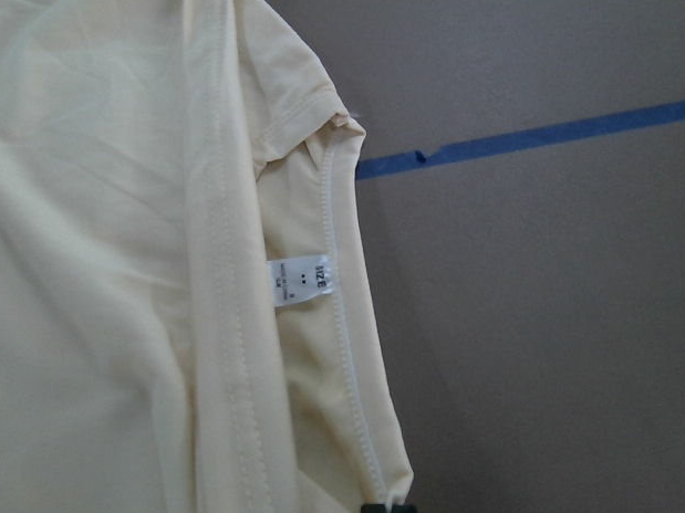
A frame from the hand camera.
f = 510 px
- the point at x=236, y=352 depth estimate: 7.3 inches.
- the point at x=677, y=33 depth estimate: 9.7 inches.
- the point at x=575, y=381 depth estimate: 7.6 inches.
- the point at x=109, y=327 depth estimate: 8.3 inches.
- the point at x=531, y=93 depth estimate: 9.6 inches.
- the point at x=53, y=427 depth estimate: 8.2 inches.
